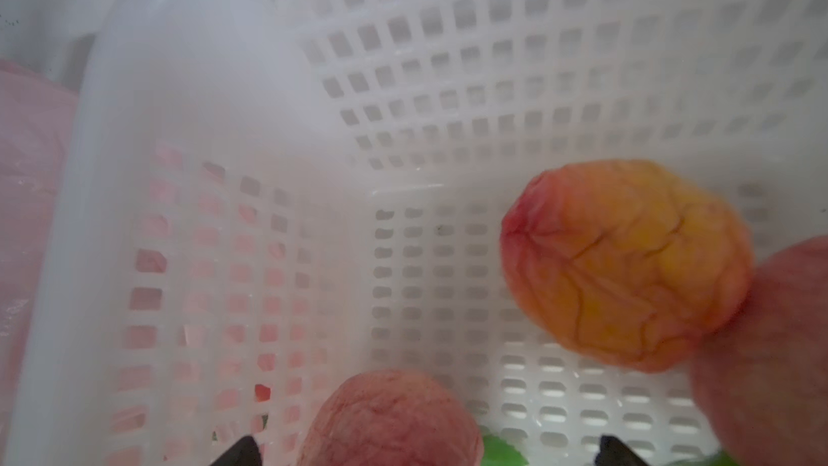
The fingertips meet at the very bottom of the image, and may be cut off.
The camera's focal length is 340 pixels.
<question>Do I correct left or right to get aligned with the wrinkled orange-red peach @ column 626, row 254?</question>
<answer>right</answer>
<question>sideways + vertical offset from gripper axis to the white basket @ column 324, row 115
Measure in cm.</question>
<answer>4.0 to the left and 7.6 up</answer>
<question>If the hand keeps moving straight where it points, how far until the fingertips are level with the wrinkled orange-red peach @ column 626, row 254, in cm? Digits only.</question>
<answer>1.9</answer>
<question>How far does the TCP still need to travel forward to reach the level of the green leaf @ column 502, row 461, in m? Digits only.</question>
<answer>0.031</answer>
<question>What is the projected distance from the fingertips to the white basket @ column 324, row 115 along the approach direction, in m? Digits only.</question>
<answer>0.075</answer>
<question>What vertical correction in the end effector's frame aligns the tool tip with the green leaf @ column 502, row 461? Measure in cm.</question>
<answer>4.8 down</answer>
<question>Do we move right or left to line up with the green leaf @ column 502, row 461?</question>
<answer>right</answer>
